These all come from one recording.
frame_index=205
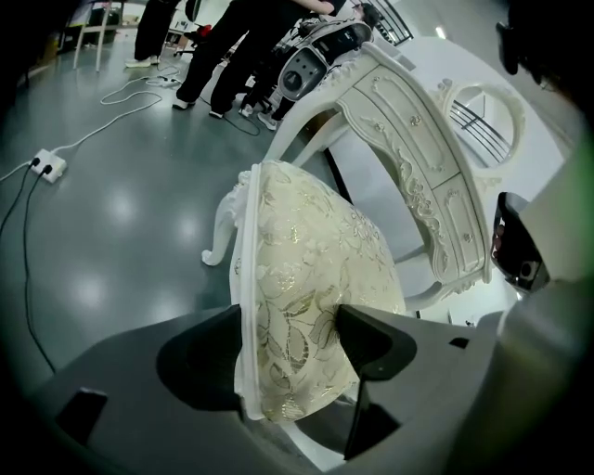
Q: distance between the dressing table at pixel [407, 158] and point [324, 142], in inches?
20.4 inches
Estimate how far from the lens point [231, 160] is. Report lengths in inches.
27.3 inches
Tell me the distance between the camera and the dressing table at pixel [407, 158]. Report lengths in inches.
12.7 inches
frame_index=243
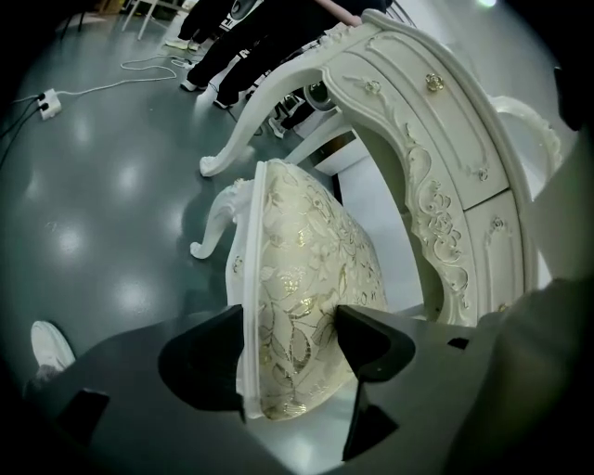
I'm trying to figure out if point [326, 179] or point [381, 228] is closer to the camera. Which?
point [381, 228]
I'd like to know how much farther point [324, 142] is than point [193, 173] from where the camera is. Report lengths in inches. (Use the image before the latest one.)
7.5 inches
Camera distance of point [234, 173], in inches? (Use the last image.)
25.1 inches
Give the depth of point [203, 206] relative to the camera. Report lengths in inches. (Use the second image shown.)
18.6 inches
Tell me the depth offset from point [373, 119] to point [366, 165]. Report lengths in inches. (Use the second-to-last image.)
49.6 inches
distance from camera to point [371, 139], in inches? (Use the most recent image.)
16.2 inches
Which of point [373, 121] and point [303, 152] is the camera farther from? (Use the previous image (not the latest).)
point [303, 152]
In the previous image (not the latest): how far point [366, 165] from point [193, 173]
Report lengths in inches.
71.4 inches
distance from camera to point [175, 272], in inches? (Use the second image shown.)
13.3 inches
